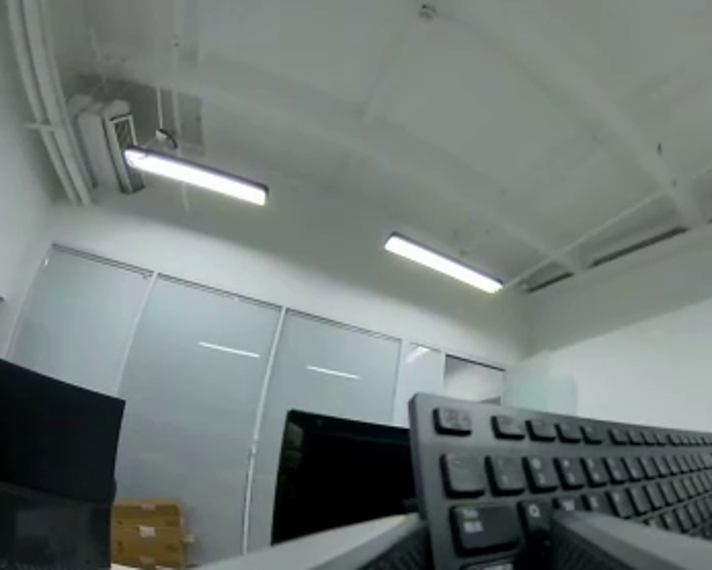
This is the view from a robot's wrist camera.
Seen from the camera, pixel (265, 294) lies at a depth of 294 cm.
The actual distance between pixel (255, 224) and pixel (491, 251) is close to 255 cm.
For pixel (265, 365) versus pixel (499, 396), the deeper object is pixel (499, 396).
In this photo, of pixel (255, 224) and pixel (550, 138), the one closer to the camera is pixel (550, 138).
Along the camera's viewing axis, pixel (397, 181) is 311 cm out.
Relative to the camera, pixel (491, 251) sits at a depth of 352 cm.
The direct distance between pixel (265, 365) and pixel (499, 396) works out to 253 cm.
